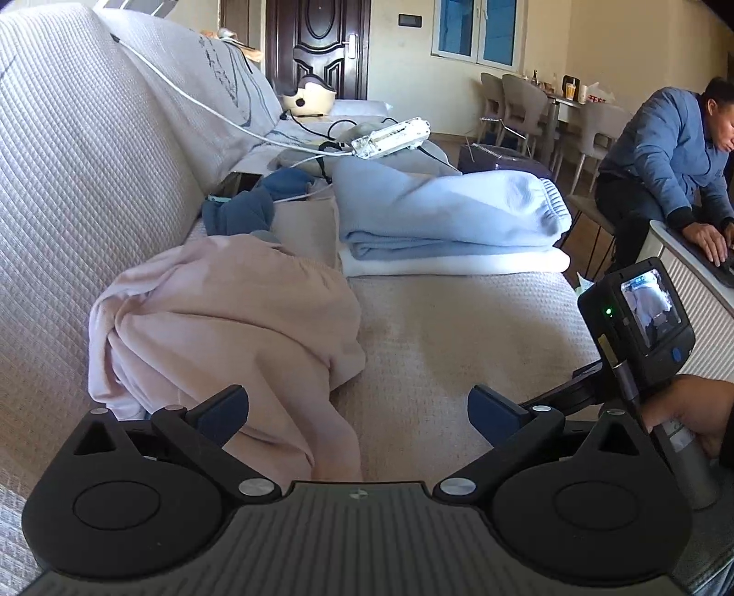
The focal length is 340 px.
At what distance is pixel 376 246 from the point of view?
0.405 meters

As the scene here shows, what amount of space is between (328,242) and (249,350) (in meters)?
0.317

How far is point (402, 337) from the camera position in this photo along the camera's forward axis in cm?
36.7

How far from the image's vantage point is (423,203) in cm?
43.1

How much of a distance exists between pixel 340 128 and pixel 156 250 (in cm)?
94.3

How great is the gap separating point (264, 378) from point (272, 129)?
122.9 centimetres

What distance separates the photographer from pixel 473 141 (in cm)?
310.2

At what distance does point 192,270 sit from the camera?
0.806ft

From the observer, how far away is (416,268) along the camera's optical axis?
43.1cm

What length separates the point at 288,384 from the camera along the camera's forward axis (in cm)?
21.4

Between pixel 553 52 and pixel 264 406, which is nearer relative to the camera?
pixel 264 406

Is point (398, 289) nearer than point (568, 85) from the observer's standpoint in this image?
Yes

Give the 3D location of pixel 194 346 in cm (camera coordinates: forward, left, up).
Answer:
(20.0, 10.5, -2.4)

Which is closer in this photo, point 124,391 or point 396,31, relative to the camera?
point 124,391

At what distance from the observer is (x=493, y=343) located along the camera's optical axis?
0.364m

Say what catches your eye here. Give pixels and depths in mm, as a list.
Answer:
- crumpled pink garment [220, 330]: 212 mm

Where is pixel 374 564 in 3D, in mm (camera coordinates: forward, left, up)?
(42, -2, -39)

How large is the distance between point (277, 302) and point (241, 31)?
2781 mm
